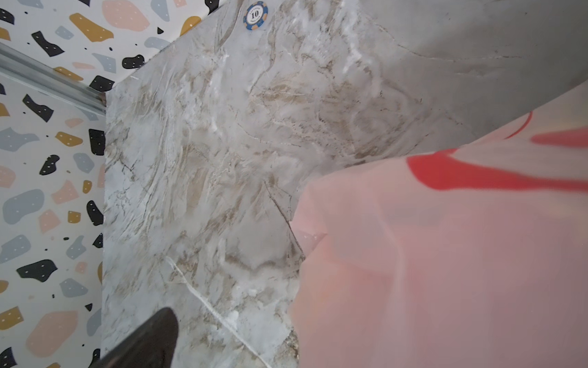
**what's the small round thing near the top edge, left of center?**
a poker chip

**What's the depth of point (129, 38) in this frame in meters? Digits only.**
0.416

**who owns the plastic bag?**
can't tell from the photo

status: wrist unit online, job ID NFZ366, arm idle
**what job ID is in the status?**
NFZ366

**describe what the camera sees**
A marble-patterned surface with a blue and white poker chip on it, a pinkish translucent plastic bag with red markings on the right, a terrazzo-patterned surface on the left and a dark gripper tip at the bottom.

**Work out how far the blue poker chip located at (255, 15) is from the camera's viewpoint. (Unit: meters) Digits only.**
0.335

